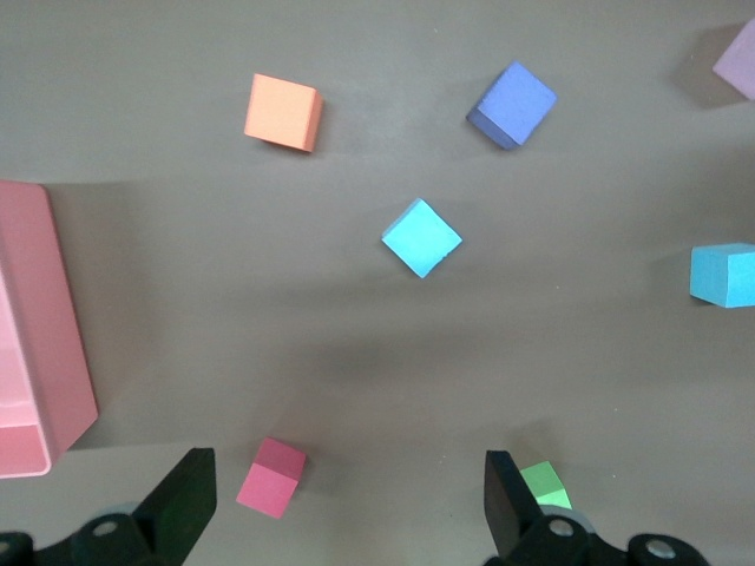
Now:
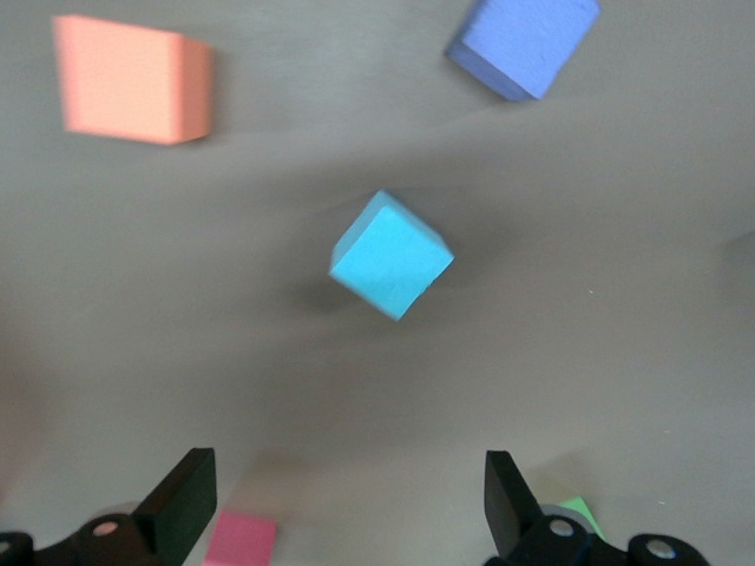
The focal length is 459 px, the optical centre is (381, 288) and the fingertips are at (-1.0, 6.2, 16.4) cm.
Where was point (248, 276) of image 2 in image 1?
[325, 244]
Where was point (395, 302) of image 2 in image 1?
[422, 265]
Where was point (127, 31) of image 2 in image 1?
[288, 84]
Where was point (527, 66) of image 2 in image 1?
[515, 127]
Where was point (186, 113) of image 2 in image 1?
[309, 134]
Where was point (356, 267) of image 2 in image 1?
[400, 236]
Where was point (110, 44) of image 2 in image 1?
[276, 90]
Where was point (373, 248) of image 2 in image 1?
[412, 225]
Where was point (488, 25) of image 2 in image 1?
[492, 100]
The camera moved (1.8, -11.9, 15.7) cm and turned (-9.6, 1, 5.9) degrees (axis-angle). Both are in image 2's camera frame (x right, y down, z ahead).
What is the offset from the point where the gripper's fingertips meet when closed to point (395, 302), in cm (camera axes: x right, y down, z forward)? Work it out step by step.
Same point in image 1: (422, 265)
Lens distortion: small
Corrected for the turn = (422, 265) rotated by (9.6, -1, -5.9) degrees = (408, 183)
Shift in y = 183 - 302 = -119 px
Pixels from centre = 183 - 288 = -105 px
Depth = (focal length * move down - pixels from centre * move ahead) / shift = (459 * (-11.9) - (-105) * 15.7) / (-119) = (-5462.1 - (-1648.5)) / (-119) = -3813.6 / (-119) = 32.0 cm
Right of the camera = (x - centre x) * depth / focal length = (395 - 381) * 32.0 / 459 = 1.0 cm
Down from the camera = (y - centre y) * depth / focal length = (302 - 288) * 32.0 / 459 = 1.0 cm
Offset = (right, down, depth) - fingertips = (1.0, 1.0, 32.0) - (-1.0, 6.2, 16.4) = (2.0, -5.2, 15.6) cm
If I closed now, would that point be between the fingertips? no
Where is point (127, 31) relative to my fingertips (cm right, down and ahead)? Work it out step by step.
Same point in image 1: (288, 84)
Lens distortion: small
Corrected for the turn = (288, 84) rotated by (9.6, -1, -5.9) degrees = (244, -5)
Shift in x = 244 - 127 = 117 px
Pixels from centre = 244 - 381 = -137 px
Depth = (focal length * move right - pixels from centre * move ahead) / shift = (459 * 1.8 - (-137) * 15.7) / 117 = (826.2 - (-2150.9)) / 117 = 2977.1 / 117 = 25.4 cm
Right of the camera: about -14.2 cm
Down from the camera: about -14.4 cm
Offset = (right, down, depth) - fingertips = (-14.2, -14.4, 25.4) - (-1.0, 6.2, 16.4) = (-13.2, -20.6, 9.0) cm
If I closed now, would that point be between the fingertips? no
